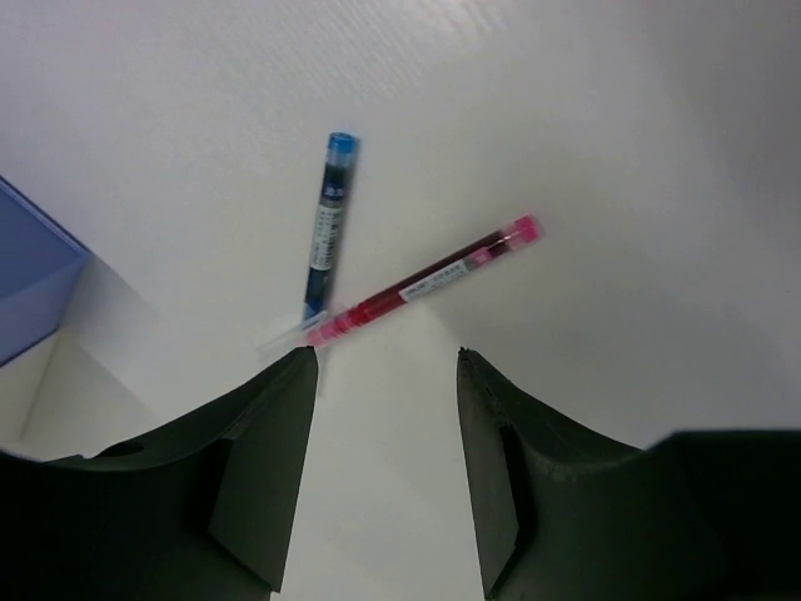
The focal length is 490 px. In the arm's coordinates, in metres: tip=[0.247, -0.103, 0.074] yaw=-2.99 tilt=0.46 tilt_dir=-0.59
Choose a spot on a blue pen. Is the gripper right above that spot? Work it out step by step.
Blue pen: at (341, 157)
Going straight down, the gripper lands at: (440, 269)
Gap right in the picture ≈ -0.041 m
Gap up in the picture ≈ 0.042 m
Picture right, in the arm's axes = (cos(yaw), sin(yaw)) = (cos(-2.99), sin(-2.99)) = (-0.989, -0.151)
Picture up, in the arm's axes = (-sin(yaw), cos(yaw)) = (0.151, -0.989)
Move = gap right · picture right + gap up · picture up = -0.041 · (-0.989, -0.151) + 0.042 · (0.151, -0.989) = (0.047, -0.035) m
Goal = tip + move = (0.247, -0.103) + (0.047, -0.035) = (0.294, -0.138) m
Length of the move = √(0.047² + (-0.035)²) = 0.059 m
Lined up (within 0.02 m)? 0.059 ≥ 0.02, so no
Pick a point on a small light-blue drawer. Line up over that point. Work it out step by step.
Small light-blue drawer: at (43, 259)
Going straight down, the gripper lands at: (440, 269)
Gap right in the picture ≈ -0.199 m
Gap up in the picture ≈ -0.016 m (as if seen from straight overhead; perspective puts the point's pixel above the landing spot)
Picture right, in the arm's axes = (cos(yaw), sin(yaw)) = (cos(-2.99), sin(-2.99)) = (-0.989, -0.151)
Picture up, in the arm's axes = (-sin(yaw), cos(yaw)) = (0.151, -0.989)
Move = gap right · picture right + gap up · picture up = -0.199 · (-0.989, -0.151) + (-0.016) · (0.151, -0.989) = (0.194, 0.046) m
Goal = tip + move = (0.247, -0.103) + (0.194, 0.046) = (0.441, -0.057) m
Length of the move = √(0.194² + 0.046²) = 0.199 m
Lined up already (within 0.02 m)? 0.199 ≥ 0.02, so no
